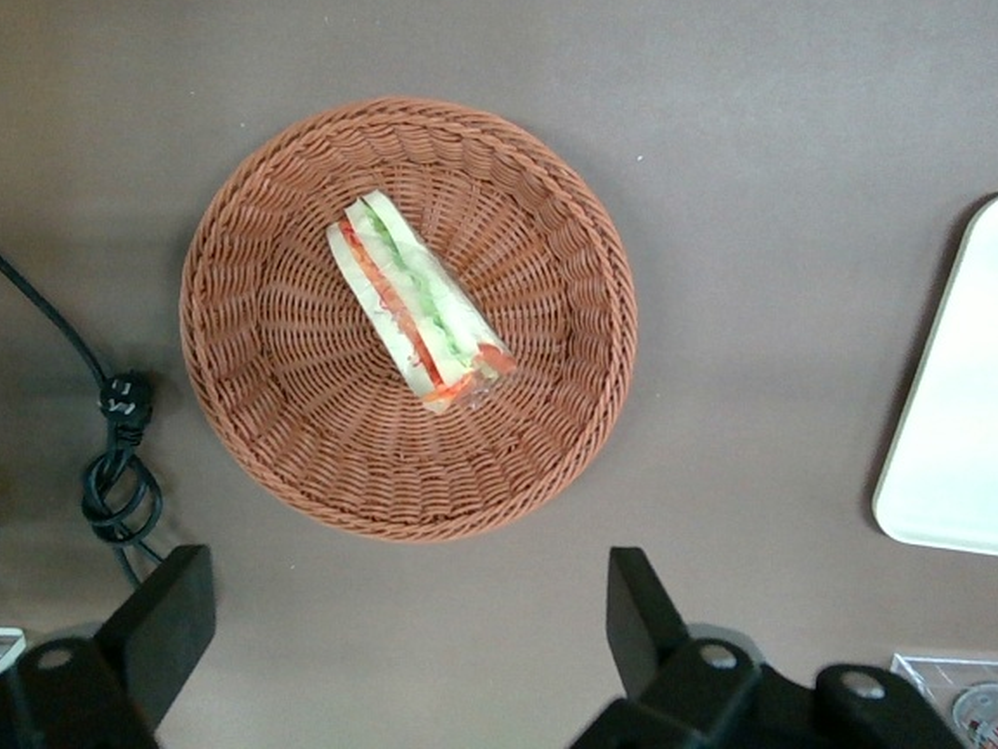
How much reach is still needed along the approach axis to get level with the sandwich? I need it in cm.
~22.3 cm
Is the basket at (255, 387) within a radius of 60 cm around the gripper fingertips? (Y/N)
Y
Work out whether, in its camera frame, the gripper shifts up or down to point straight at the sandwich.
up
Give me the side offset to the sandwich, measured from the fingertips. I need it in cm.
left by 1.6 cm
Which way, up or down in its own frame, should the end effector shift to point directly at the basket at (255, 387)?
down
